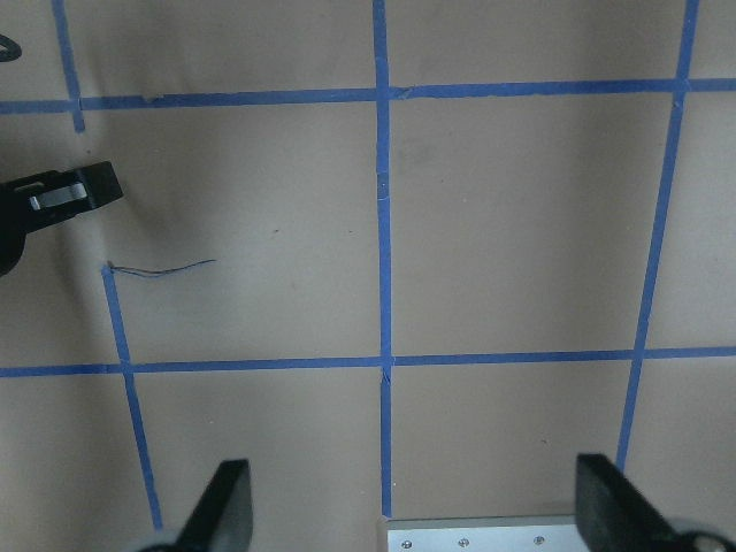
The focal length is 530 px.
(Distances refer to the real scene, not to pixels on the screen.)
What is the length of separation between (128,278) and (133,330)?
0.051 m

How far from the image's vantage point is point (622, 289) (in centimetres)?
48.5

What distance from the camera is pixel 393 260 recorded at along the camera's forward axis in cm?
47.5

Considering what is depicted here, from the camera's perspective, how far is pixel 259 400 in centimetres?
52.3

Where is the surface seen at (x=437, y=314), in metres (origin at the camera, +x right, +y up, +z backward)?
(0.062, -0.035, -0.493)

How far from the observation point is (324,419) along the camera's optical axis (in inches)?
20.89

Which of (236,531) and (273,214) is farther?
(273,214)

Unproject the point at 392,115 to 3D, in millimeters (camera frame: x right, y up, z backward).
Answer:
(18, 130, -434)

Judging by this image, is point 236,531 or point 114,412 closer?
point 236,531

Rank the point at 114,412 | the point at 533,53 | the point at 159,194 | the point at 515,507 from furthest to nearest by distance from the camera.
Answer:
the point at 515,507
the point at 114,412
the point at 159,194
the point at 533,53

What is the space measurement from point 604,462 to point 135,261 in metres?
0.435

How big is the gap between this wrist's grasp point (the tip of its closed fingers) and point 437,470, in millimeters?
422

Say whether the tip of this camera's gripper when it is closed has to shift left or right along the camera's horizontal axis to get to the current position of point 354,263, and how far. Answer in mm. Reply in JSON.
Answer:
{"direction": "left", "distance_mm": 26}

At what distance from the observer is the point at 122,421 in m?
0.530

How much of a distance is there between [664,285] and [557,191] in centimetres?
13.8

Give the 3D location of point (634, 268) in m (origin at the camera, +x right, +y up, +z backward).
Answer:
(0.236, 0.007, -0.479)

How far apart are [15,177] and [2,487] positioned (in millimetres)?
335

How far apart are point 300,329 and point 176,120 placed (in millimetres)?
209

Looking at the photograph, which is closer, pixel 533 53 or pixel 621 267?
pixel 533 53

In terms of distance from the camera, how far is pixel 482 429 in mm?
536

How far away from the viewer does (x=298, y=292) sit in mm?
485

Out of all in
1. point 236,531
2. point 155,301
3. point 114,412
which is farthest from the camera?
point 114,412

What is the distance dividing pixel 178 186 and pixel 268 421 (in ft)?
0.792

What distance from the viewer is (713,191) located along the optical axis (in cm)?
45.6

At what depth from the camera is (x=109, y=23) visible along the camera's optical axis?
40.9 cm

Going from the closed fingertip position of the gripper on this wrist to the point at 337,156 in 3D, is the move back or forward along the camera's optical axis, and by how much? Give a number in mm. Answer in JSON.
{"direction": "forward", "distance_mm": 284}

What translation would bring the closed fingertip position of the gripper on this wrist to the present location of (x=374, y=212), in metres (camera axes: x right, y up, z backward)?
(-0.008, 0.113, -0.300)
